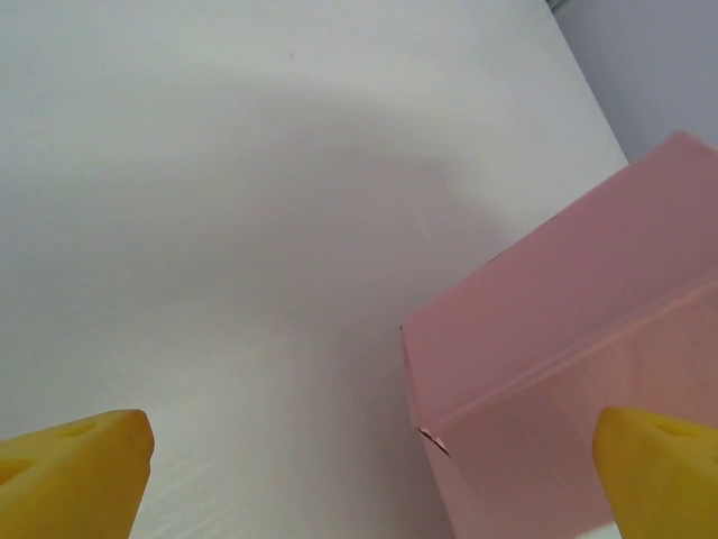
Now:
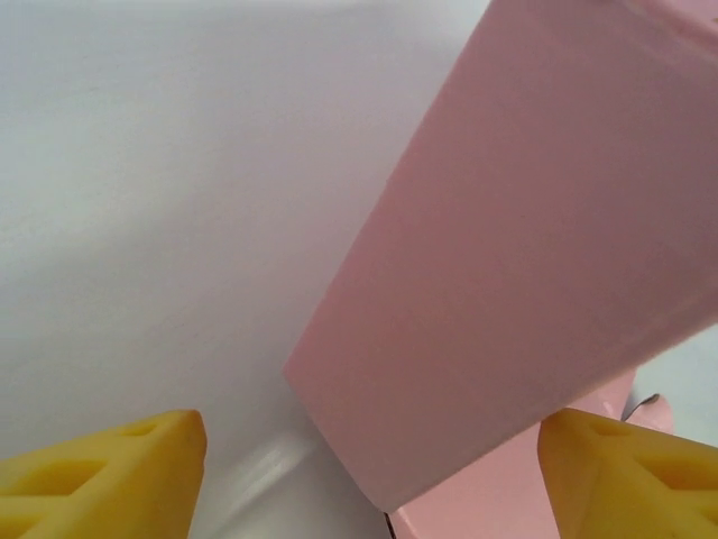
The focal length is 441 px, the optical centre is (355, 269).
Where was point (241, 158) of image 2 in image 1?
[332, 295]
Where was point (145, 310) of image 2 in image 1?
[270, 383]
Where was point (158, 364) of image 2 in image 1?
[273, 417]
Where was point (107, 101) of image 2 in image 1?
[267, 256]
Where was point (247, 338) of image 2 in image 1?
[321, 410]
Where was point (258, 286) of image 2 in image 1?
[331, 378]
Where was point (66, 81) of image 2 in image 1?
[249, 243]
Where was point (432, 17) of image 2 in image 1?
[463, 202]
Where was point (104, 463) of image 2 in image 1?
on the gripper
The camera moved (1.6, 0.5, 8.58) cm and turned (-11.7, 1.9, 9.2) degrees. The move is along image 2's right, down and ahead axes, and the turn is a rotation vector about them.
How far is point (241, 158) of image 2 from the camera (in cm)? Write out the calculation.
Same point in image 1: (332, 295)
Lens distortion: small
Corrected for the turn = (332, 295) rotated by (11.7, -1.9, -9.2) degrees = (314, 209)
Disparity in x = 314 − 241 = 73 px
Pixels from centre = 314 − 355 = -41 px
Depth = (focal length × move right − pixels from centre × move ahead) ÷ disparity = (441 × 1.6 − (-41) × 8.58) ÷ 73 = (705.6 − (-351.78)) ÷ 73 = 1057.38 ÷ 73 = 14.5 cm
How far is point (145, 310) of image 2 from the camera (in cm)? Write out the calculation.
Same point in image 1: (270, 383)
Lens distortion: small
Corrected for the turn = (270, 383) rotated by (11.7, -1.9, -9.2) degrees = (270, 304)
Disparity in x = 270 − 145 = 125 px
Pixels from centre = 270 − 355 = -85 px
Depth = (focal length × move right − pixels from centre × move ahead) ÷ disparity = (441 × 1.6 − (-85) × 8.58) ÷ 125 = (705.6 − (-729.3)) ÷ 125 = 1434.9 ÷ 125 = 11.5 cm
